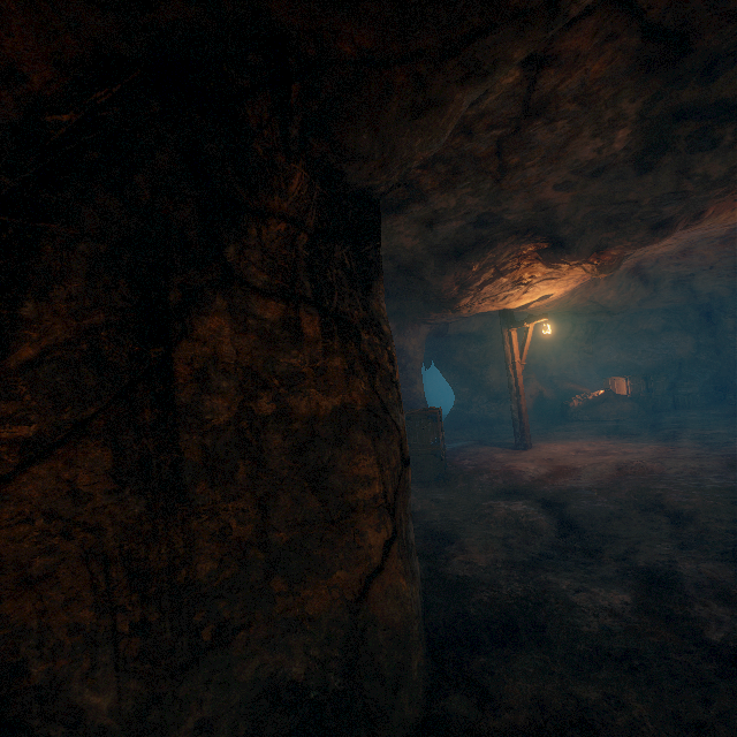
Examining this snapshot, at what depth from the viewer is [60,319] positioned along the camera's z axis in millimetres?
2303

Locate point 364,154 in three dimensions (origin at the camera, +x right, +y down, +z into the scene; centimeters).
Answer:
(-3, -177, 306)

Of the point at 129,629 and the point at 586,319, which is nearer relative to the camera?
the point at 129,629

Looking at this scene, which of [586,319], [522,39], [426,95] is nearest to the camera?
[522,39]

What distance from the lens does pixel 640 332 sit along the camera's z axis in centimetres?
2016

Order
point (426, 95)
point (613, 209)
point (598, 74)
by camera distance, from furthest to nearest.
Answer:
point (613, 209), point (598, 74), point (426, 95)

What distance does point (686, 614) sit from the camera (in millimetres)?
3510

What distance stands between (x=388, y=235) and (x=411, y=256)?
1.30 meters

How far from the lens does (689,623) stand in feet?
11.1

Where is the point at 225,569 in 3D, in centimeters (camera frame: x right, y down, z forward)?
(-108, 152, 278)

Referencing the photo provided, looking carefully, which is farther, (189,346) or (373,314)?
(373,314)

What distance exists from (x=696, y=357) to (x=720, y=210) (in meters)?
16.5

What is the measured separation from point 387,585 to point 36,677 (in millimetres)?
2368

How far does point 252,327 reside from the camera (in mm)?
2893

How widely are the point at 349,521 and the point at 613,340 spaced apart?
897 inches

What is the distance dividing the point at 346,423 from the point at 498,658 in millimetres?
2413

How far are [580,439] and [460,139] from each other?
38.9ft

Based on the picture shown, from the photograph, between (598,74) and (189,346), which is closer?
(189,346)

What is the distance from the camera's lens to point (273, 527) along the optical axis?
2.91m

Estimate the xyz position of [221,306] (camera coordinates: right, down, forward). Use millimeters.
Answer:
(-1107, -464, 2777)

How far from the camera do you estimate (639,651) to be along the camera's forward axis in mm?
3084

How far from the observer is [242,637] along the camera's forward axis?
273 cm

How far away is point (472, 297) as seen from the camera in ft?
31.4
